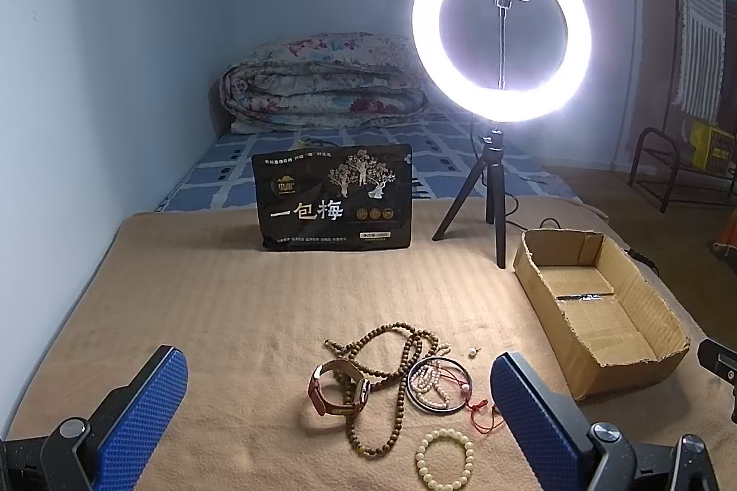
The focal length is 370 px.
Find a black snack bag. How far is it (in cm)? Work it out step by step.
Pixel: (328, 198)
Endpoints: (257, 200), (411, 196)
Size in pixels = √((411 − 257)² + (200 − 196)²) = 154 px
True size ≈ 23.5 cm
Distance from the camera = focal length × true size / size in pixels = 370 × 23.5 / 154 = 56.5 cm
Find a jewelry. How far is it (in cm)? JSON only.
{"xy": [454, 434], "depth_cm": 30.1}
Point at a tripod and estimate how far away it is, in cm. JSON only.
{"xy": [491, 160], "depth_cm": 50.5}
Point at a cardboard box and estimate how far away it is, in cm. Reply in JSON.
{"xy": [613, 335], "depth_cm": 37.3}
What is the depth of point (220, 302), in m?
0.475
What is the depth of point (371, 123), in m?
1.229
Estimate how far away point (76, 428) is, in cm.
6.2
